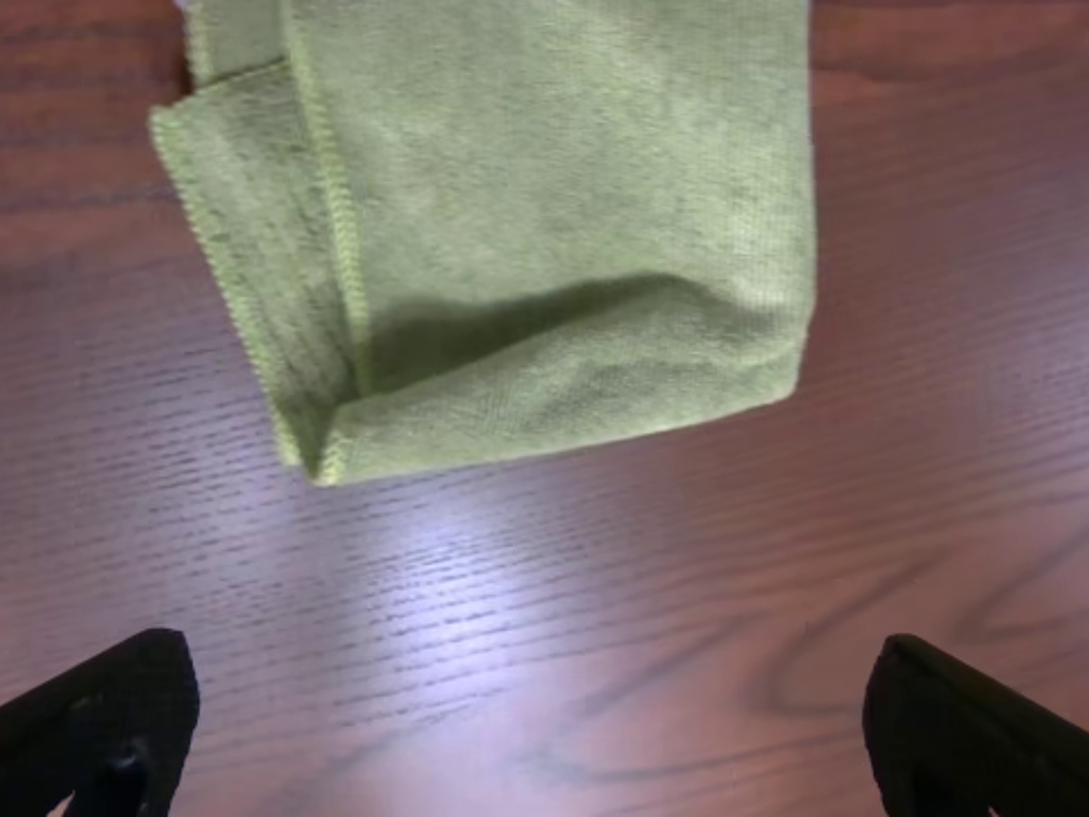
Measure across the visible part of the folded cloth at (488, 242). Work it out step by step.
Actual size: about 16.2 cm
Endpoints: (198, 242), (815, 242)
Size in pixels = 815 - 198 = 617 px
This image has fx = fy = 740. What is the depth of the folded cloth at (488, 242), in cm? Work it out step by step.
Distance from the camera = focal length * actual size / size in pixels = 740 * 16.2 / 617 = 19.4 cm
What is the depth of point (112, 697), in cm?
7.8
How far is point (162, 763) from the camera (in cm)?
8.9
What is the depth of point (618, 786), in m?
0.31
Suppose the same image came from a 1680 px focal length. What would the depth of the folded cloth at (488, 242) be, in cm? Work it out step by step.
Distance from the camera = focal length * actual size / size in pixels = 1680 * 16.2 / 617 = 44.1 cm
